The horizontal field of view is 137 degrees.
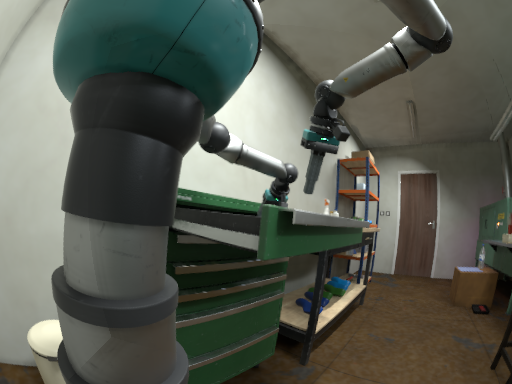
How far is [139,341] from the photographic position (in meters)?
0.110

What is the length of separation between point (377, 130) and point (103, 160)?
403.1 cm

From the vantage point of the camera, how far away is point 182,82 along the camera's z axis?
133 millimetres

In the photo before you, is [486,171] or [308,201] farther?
[486,171]

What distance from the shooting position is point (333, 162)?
8.763 feet

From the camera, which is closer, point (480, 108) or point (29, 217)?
point (29, 217)

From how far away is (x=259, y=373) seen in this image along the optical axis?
910mm

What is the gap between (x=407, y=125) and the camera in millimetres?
2827

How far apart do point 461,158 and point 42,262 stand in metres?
5.389

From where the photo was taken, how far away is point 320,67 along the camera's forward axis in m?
2.040

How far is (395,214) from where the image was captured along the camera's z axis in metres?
3.572

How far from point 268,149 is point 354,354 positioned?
5.492 feet

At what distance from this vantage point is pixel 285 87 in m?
1.864

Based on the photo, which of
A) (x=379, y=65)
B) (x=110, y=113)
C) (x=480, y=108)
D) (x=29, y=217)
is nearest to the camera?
(x=110, y=113)

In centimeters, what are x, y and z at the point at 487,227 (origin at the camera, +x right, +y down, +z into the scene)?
(365.2, 56.0, 190.8)

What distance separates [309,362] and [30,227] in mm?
1655

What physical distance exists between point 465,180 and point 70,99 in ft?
15.771

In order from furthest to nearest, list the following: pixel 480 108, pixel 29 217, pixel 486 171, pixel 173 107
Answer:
1. pixel 486 171
2. pixel 480 108
3. pixel 29 217
4. pixel 173 107

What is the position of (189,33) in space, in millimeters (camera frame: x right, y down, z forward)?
(-40, -94, 99)

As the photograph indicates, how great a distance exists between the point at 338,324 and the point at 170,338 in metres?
1.951

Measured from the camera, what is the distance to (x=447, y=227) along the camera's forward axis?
9.178 ft

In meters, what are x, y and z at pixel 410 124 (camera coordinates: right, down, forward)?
(2.485, -1.085, 2.699)

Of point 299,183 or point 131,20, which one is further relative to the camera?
point 299,183
